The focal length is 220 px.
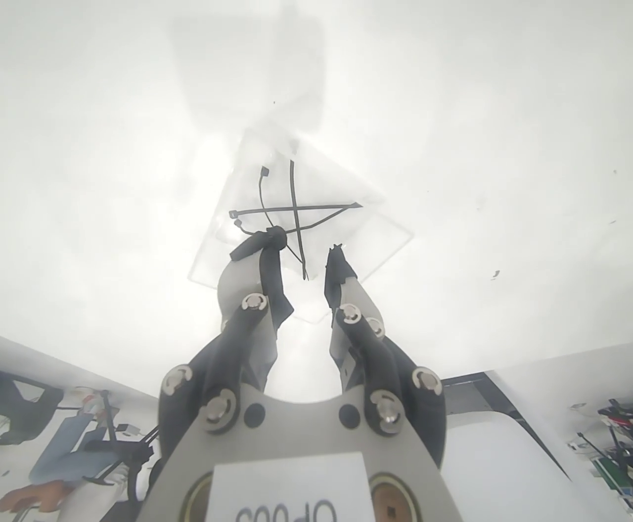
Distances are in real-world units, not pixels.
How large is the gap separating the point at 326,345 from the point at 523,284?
0.20 metres

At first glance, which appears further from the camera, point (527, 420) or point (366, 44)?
point (527, 420)

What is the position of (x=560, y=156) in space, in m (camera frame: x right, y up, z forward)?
(0.152, 0.061, 0.131)

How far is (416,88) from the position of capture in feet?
0.36

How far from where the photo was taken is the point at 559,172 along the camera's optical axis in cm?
13.7

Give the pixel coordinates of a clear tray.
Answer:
[380, 232]

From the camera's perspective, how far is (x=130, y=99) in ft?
0.37

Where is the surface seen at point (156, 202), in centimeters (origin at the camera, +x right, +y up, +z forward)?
(-9.9, 3.8, 14.8)

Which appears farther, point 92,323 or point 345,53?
point 92,323

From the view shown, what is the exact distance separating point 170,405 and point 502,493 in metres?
0.45

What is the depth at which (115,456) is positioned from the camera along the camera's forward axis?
1719 mm

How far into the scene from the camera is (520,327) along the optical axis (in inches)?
9.47

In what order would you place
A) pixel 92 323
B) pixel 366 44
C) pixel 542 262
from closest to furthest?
pixel 366 44 → pixel 542 262 → pixel 92 323

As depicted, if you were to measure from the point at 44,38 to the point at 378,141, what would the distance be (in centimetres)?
16.3

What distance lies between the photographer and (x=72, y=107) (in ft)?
0.38

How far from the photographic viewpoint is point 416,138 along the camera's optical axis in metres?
0.12

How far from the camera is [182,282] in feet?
0.64

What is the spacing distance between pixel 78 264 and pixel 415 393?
249 millimetres
